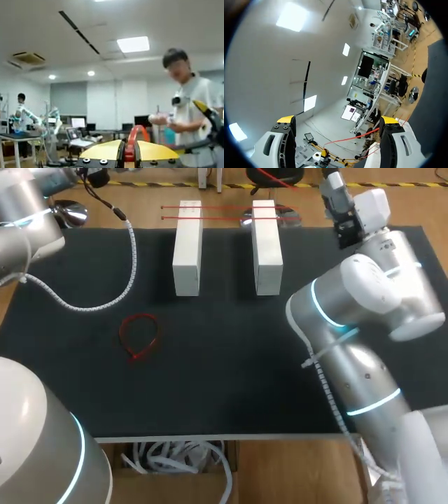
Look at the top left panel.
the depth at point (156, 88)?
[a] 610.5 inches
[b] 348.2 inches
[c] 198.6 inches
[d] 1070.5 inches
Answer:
c
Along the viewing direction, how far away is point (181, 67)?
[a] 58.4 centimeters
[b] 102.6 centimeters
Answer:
b
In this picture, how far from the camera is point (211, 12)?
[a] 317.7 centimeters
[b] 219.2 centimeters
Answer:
b
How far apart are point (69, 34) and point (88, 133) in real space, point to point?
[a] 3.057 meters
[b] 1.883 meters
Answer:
a
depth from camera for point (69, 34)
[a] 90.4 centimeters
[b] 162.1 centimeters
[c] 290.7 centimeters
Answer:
c
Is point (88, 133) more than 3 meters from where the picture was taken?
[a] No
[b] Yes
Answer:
b
